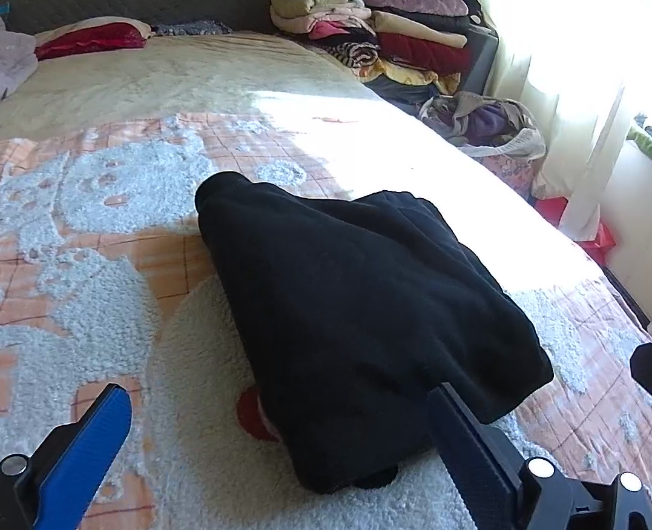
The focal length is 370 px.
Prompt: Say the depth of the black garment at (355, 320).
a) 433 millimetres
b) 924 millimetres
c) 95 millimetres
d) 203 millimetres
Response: d

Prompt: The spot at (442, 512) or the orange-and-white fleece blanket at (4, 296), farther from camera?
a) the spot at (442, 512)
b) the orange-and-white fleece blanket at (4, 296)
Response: b

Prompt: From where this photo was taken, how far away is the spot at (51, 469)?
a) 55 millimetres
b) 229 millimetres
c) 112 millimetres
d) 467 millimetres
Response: a

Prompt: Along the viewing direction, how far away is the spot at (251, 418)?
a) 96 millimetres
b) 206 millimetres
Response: b

